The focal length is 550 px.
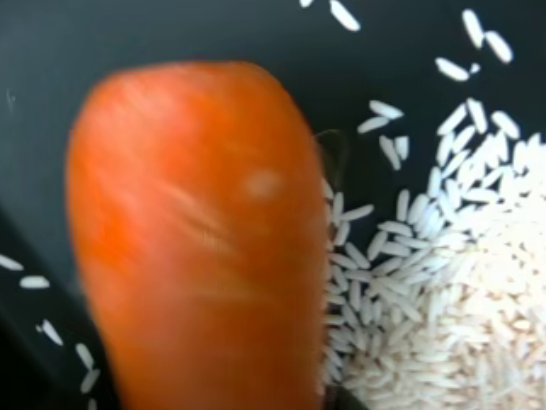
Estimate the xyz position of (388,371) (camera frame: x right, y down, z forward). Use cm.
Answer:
(2.4, 3.6, 12.2)

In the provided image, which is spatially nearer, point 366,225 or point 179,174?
point 179,174

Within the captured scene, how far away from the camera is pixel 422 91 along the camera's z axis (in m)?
0.107

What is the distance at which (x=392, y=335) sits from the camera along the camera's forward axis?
120 mm

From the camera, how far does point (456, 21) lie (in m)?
0.104

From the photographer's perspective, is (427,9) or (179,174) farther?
(427,9)

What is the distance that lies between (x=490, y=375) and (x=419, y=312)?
0.073 ft

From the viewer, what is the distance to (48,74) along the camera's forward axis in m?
0.100

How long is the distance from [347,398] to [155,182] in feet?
0.147

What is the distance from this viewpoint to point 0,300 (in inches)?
4.37

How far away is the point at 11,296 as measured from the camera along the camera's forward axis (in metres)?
0.111

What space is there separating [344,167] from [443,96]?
0.022 metres

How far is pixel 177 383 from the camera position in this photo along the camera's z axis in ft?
0.275

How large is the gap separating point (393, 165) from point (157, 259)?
52 mm

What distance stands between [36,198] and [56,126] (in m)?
0.015

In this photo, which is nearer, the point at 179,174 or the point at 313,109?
the point at 179,174

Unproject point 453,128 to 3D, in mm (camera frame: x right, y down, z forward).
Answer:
(33, -14, 109)

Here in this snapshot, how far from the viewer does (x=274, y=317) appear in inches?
3.41

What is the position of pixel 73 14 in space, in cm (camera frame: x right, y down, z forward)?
(-3.7, -3.5, 9.8)

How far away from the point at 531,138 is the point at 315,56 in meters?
0.044

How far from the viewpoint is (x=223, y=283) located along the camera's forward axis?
0.272 feet
